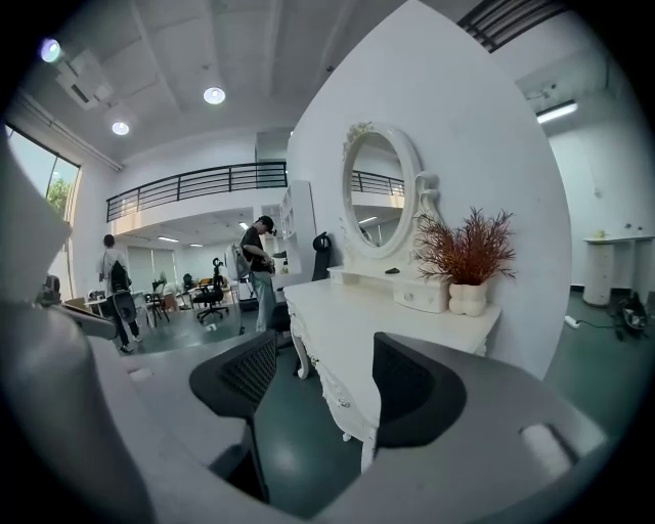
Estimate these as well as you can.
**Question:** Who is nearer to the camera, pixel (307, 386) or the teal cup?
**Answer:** Not in view.

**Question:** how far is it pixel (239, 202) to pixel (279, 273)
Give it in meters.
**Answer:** 2.7

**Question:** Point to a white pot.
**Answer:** (468, 299)

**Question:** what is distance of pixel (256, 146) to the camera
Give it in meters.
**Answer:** 3.6

